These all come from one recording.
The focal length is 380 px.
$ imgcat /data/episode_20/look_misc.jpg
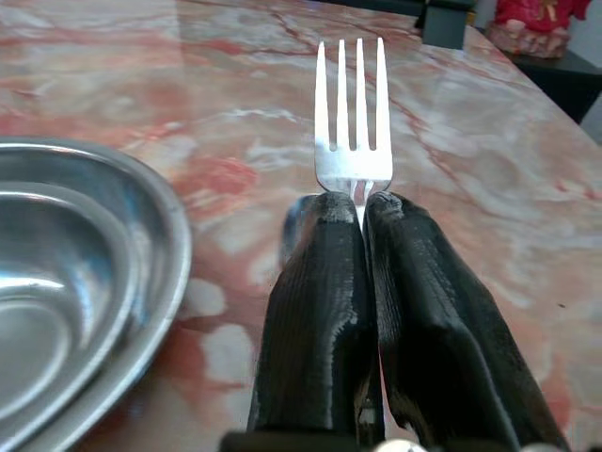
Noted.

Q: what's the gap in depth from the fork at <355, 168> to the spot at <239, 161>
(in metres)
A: approx. 0.164 metres
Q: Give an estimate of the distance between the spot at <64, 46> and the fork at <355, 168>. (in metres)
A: approx. 0.441 metres
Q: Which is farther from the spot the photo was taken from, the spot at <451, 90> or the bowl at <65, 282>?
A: the spot at <451, 90>
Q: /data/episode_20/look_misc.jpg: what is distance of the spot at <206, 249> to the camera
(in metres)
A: approx. 0.212 metres
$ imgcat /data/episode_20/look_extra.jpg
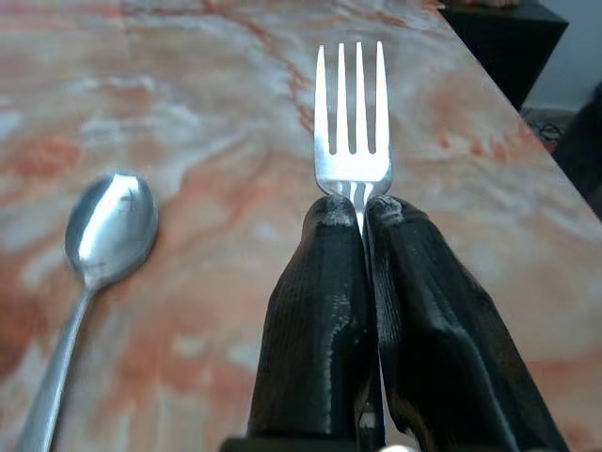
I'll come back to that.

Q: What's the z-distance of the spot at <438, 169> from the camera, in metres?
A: approx. 0.254 metres
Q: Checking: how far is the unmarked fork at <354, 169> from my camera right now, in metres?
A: approx. 0.116 metres
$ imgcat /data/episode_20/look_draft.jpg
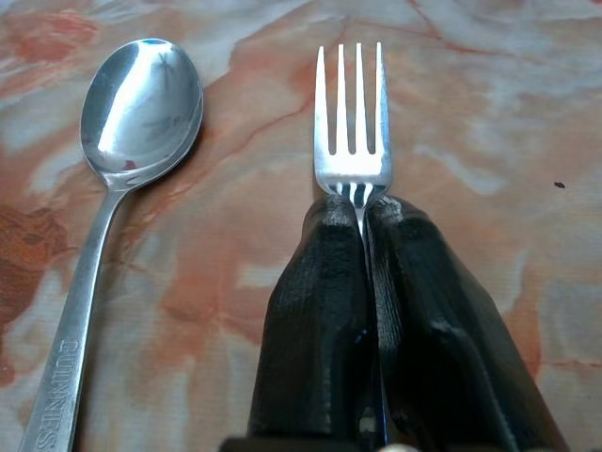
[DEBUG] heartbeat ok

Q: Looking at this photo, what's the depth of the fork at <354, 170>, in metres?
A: approx. 0.133 metres
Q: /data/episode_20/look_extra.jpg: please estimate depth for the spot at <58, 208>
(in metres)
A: approx. 0.203 metres
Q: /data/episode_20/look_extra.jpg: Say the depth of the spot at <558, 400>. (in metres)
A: approx. 0.150 metres
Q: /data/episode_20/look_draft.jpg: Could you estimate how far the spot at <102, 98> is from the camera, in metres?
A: approx. 0.124 metres
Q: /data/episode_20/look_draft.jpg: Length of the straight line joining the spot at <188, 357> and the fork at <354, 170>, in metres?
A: approx. 0.079 metres
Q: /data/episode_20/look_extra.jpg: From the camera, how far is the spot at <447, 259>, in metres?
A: approx. 0.068 metres
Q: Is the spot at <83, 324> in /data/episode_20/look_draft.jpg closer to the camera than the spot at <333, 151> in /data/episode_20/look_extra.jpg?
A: yep
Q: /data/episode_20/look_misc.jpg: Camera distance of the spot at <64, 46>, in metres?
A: approx. 0.415 metres
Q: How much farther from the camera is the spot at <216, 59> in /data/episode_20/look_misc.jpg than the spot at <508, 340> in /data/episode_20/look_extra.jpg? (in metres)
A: 0.374 metres
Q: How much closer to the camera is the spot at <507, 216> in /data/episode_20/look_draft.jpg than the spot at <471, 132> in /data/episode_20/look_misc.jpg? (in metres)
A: 0.250 metres
